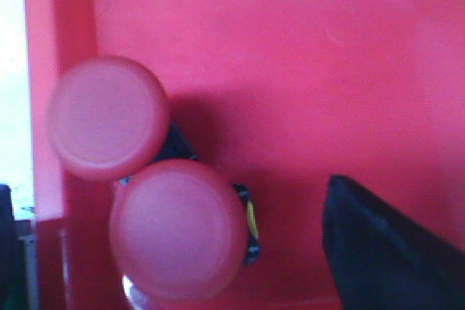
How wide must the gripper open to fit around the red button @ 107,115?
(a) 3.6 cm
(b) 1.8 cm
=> (a) 3.6 cm
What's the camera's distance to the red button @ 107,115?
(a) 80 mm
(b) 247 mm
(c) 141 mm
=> (c) 141 mm
